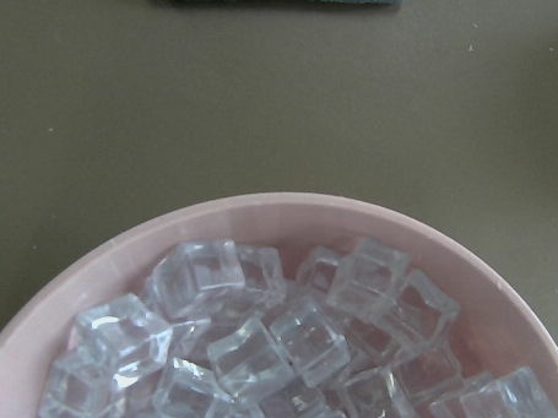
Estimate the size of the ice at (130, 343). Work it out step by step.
True span: about 3.0 cm
Edges: (96, 307), (155, 369)
Span in pixels = sqrt((155 - 96)^2 + (369 - 307)^2) = 86 px
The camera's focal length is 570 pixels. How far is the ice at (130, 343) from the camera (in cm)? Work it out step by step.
Depth = focal length * true span / span in pixels = 570 * 3.0 / 86 = 19.9 cm
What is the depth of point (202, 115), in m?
0.27
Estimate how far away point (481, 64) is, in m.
0.30
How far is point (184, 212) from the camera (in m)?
0.17
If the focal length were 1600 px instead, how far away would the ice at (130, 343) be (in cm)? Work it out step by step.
Depth = focal length * true span / span in pixels = 1600 * 3.0 / 86 = 55.8 cm
